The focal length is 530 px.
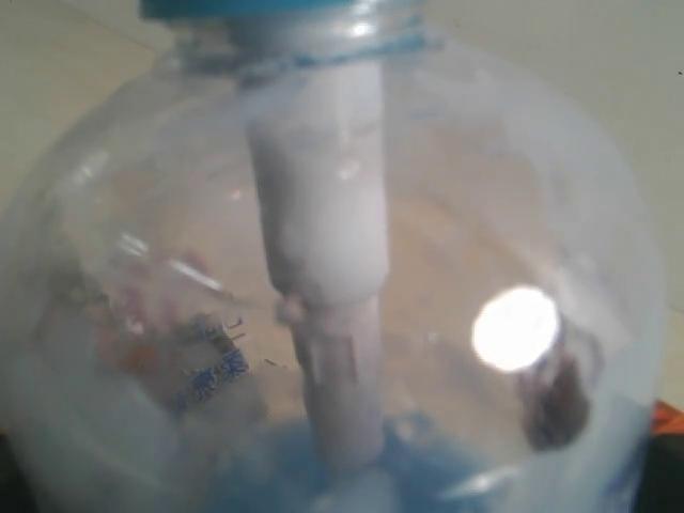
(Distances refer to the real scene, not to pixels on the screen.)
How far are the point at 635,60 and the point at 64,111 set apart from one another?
1.489 feet

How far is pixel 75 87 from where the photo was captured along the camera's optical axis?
1.639 ft

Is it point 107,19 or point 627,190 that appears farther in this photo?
point 107,19

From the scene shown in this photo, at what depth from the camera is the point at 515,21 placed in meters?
0.417

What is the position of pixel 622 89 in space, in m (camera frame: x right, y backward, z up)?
(0.209, -0.395, 0.109)

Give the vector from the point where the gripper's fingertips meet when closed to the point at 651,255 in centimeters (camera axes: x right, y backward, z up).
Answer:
(24.7, -30.4, 1.8)

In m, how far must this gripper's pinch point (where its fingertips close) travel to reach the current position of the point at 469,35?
0.390

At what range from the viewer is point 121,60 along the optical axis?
0.579 m

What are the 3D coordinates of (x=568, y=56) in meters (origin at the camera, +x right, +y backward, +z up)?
(0.174, -0.406, 0.138)

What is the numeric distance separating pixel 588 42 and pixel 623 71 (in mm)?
33

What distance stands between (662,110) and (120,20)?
0.577m

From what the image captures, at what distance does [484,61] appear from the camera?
0.455 m

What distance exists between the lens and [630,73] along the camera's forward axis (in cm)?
38.8

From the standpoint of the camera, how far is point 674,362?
0.372 meters

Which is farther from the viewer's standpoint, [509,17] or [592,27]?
[509,17]

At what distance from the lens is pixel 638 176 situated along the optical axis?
410mm

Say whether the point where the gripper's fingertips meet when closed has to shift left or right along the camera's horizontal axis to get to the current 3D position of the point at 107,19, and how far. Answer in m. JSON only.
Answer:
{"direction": "left", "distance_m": 0.283}

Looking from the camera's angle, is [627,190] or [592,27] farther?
[627,190]

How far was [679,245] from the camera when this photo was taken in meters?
0.412

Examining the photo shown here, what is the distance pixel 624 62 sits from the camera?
1.272 feet

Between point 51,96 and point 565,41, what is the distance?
43.3 centimetres

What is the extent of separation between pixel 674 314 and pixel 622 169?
0.125 metres

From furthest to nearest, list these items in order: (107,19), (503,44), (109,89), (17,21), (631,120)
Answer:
(107,19), (17,21), (109,89), (503,44), (631,120)

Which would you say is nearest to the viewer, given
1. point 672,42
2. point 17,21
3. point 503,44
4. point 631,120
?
point 672,42

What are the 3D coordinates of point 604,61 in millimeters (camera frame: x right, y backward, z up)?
(196, -395, 130)

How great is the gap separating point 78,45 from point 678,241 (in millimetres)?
615
